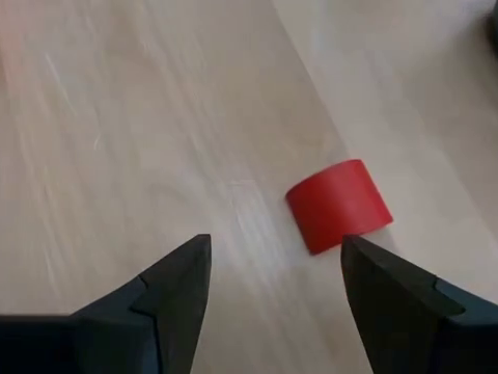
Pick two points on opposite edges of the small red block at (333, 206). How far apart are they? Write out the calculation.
True size ≈ 3.6 cm
Edge pixels: (297, 223), (376, 187)
Apparent size = √((376 − 297)² + (223 − 187)²) = 87 px
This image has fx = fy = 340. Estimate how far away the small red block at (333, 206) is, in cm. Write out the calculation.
Depth = focal length × true size / apparent size = 340 × 3.6 / 87 = 14.1 cm
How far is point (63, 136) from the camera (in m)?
0.15
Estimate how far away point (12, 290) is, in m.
0.13
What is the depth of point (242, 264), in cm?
13.9
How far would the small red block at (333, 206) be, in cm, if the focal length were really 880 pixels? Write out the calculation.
Depth = focal length × true size / apparent size = 880 × 3.6 / 87 = 36.4 cm
